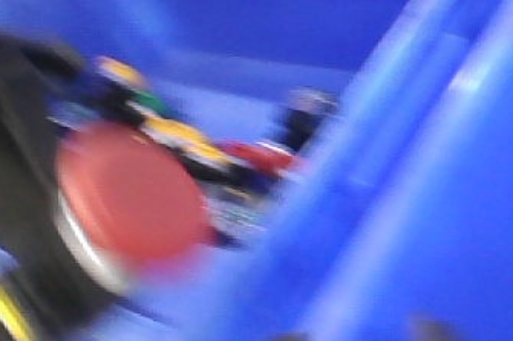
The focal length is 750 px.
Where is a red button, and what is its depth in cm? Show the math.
Pixel: (137, 202)
Endpoints: (93, 125), (168, 258)
Size in the image = √((168 - 93)² + (258 - 125)²) = 153 px
Real size ≈ 3.9 cm
Distance = focal length × real size / size in the image = 750 × 3.9 / 153 = 19.1 cm
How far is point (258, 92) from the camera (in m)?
0.635
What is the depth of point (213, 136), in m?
0.614
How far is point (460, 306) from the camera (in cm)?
30.7
